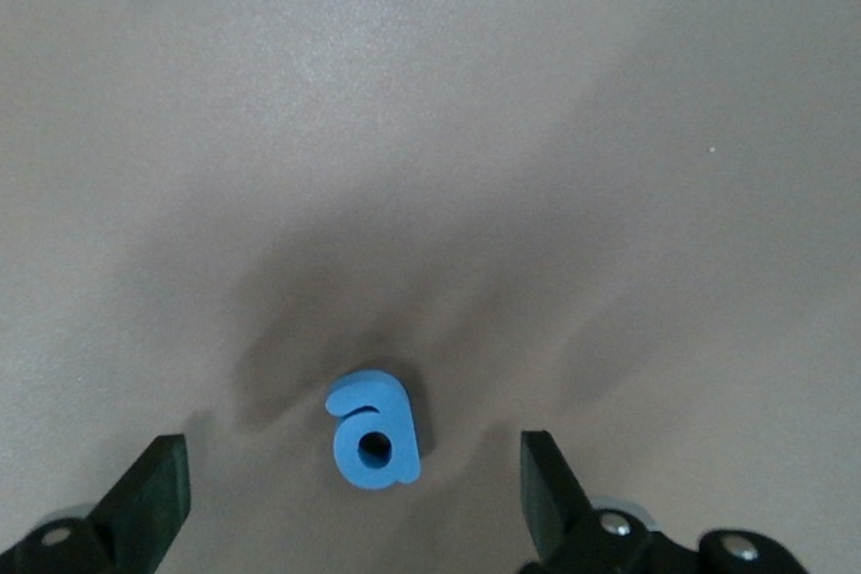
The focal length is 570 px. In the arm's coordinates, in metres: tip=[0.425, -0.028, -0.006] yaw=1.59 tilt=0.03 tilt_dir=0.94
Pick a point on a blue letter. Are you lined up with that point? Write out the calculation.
Blue letter: at (377, 431)
Going straight down, the gripper lands at: (355, 442)
Gap right in the image ≈ 0.006 m
Gap up in the image ≈ 0.001 m
Image right, in the arm's axes = (cos(yaw), sin(yaw)) = (cos(1.59), sin(1.59)) = (-0.019, 1.000)
Image up, in the arm's axes = (-sin(yaw), cos(yaw)) = (-1.000, -0.019)
Move = gap right × image right + gap up × image up = 0.006 × (-0.019, 1.000) + 0.001 × (-1.000, -0.019) = (-0.001, 0.006) m
New position = tip + move = (0.425, -0.028) + (-0.001, 0.006) = (0.424, -0.022) m
Length of the move = √((-0.001)² + 0.006²) = 0.006 m
Lined up (within 0.02 m)? 0.006 < 0.02, so yes
